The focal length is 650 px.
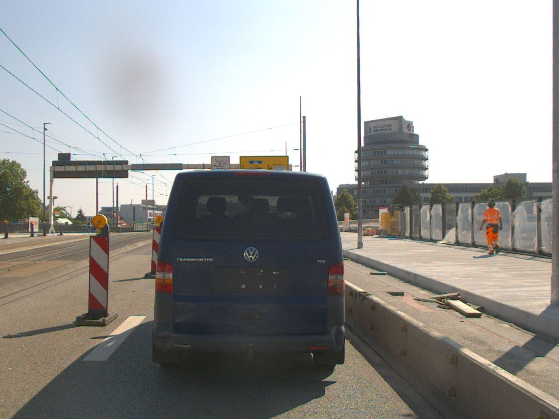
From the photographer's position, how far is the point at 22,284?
12767 millimetres

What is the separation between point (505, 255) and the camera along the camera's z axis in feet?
68.7

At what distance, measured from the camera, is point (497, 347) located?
795 centimetres

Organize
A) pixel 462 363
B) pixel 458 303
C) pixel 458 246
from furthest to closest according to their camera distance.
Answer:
pixel 458 246
pixel 458 303
pixel 462 363

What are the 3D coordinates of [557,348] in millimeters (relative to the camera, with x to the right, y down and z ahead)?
(3513, 1679, 8339)

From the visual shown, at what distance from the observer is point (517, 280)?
544 inches

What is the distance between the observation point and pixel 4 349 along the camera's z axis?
23.4 ft

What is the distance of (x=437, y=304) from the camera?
12.6 meters

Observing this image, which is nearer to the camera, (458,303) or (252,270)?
(252,270)

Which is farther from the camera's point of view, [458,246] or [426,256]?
[458,246]

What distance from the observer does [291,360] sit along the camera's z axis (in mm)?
6889

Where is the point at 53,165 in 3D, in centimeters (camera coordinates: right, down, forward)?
(-2727, -508, 7714)

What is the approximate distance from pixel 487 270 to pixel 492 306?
4930mm

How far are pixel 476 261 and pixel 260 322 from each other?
1462 cm

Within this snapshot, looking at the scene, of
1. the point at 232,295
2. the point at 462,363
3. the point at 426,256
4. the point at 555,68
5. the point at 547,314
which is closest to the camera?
the point at 462,363

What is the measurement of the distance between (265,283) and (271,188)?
818mm

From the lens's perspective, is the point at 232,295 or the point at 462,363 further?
the point at 232,295

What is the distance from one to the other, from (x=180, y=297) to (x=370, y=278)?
11.3m

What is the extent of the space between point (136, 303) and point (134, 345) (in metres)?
3.71

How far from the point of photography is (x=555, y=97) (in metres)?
10.6

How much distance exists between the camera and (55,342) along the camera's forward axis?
769 cm

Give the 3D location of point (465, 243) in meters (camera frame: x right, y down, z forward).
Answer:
(8.03, 1.38, 28.32)

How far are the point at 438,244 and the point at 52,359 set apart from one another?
23647 millimetres
